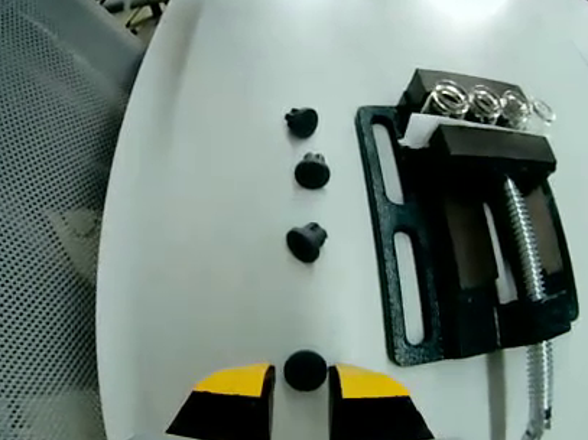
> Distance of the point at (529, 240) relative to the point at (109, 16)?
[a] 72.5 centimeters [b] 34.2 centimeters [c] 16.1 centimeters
b
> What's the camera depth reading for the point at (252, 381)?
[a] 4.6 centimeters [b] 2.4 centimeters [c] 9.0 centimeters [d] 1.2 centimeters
c
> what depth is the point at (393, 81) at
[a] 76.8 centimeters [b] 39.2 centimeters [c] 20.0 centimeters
c
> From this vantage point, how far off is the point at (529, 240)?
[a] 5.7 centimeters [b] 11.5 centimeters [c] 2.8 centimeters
b
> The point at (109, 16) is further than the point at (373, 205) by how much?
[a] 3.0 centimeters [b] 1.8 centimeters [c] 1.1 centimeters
a
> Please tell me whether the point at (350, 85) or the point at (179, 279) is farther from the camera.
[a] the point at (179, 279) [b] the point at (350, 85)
b
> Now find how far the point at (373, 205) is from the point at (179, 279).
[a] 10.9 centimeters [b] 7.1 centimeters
a
